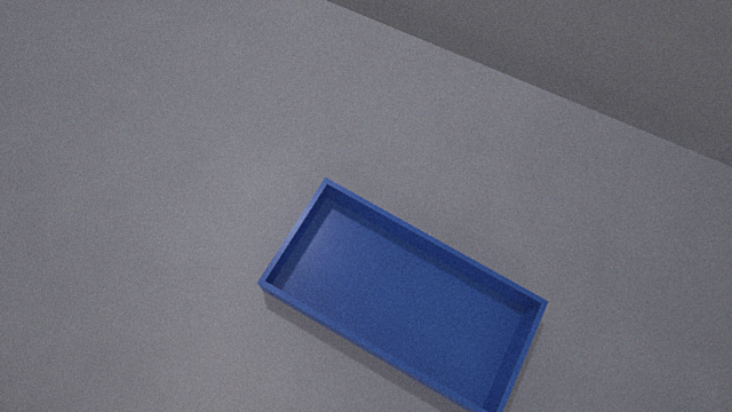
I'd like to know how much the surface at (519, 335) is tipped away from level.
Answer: 89 deg
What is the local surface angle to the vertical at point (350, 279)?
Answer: 90 deg
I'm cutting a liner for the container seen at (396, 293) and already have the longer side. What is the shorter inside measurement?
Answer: 2.9 in
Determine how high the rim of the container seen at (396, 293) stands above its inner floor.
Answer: 1.0 in
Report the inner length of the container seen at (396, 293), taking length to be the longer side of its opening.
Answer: 6.1 in
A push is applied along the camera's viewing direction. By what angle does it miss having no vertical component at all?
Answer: 71 deg
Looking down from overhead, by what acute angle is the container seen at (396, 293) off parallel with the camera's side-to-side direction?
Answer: 29 deg
